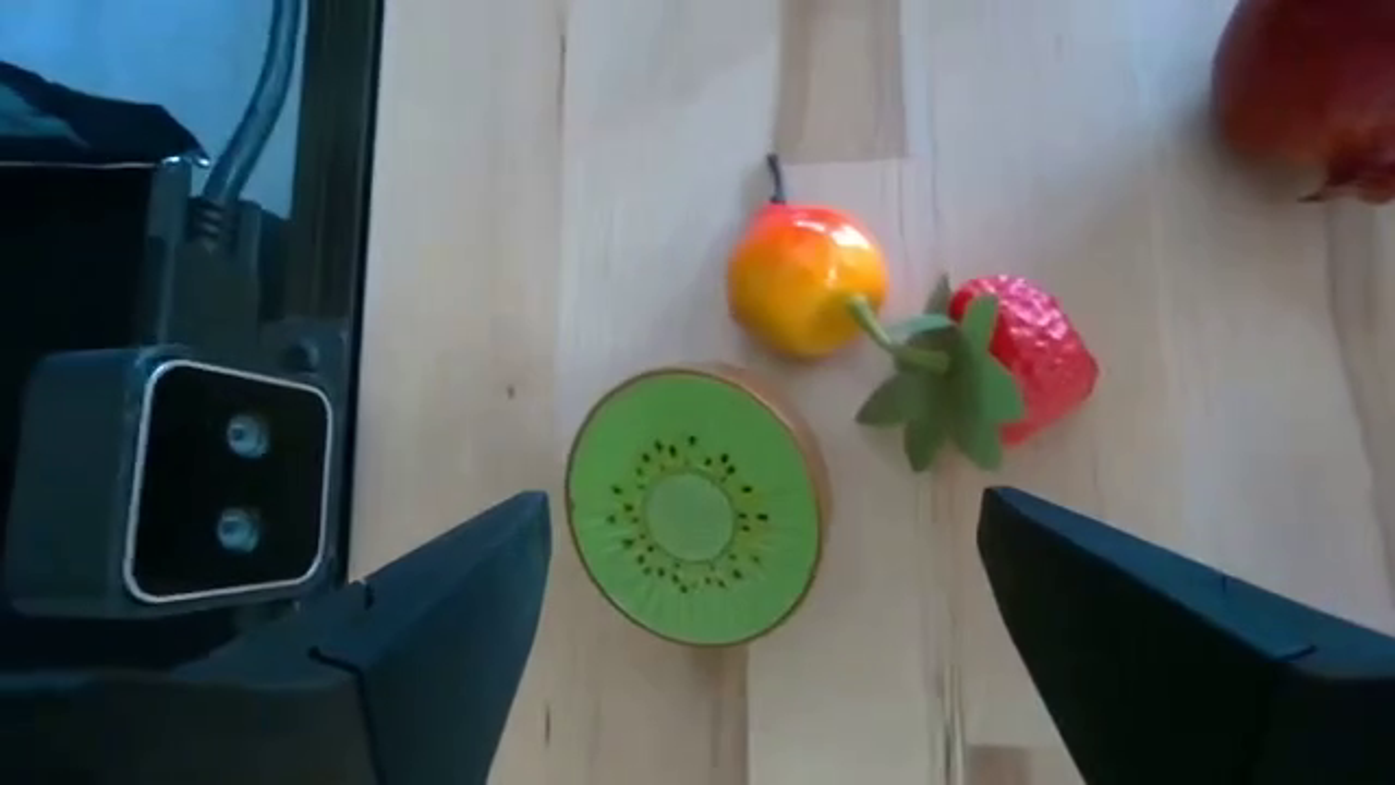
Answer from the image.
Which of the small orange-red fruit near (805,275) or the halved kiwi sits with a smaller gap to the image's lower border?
The halved kiwi.

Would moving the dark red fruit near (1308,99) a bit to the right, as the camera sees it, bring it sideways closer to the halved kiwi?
No.

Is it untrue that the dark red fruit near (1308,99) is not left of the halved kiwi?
No.

